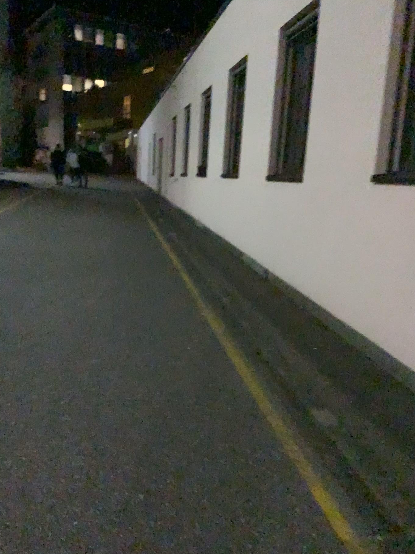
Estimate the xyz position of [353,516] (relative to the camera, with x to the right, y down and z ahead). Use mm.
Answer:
(608, 997, 2041)

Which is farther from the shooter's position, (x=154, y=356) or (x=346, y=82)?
(x=346, y=82)

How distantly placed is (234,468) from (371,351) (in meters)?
1.77

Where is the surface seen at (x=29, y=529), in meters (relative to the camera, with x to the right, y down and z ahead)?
(-0.65, 0.92, 1.78)

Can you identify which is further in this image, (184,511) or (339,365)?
(339,365)

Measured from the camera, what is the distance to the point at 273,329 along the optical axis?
4181mm

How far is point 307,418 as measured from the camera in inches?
110

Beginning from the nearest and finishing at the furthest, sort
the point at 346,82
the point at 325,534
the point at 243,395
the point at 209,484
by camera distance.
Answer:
the point at 325,534 → the point at 209,484 → the point at 243,395 → the point at 346,82

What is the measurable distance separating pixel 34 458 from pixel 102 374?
3.03 feet

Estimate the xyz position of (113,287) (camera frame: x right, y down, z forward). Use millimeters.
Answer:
(-958, 112, 4951)

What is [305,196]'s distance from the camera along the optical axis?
4906 millimetres

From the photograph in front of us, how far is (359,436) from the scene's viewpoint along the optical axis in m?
2.61

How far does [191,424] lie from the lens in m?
2.61

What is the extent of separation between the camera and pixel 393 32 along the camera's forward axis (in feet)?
11.3

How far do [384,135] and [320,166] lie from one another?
994mm

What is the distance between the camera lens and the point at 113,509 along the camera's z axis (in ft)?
6.33

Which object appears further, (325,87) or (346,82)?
(325,87)

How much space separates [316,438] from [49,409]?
1431mm

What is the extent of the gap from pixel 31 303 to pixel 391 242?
2.98 metres

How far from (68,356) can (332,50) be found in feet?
11.6

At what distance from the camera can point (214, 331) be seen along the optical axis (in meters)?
4.07

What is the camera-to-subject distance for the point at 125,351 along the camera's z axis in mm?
3470

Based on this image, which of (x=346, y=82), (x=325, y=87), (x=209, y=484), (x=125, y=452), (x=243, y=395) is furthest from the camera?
(x=325, y=87)
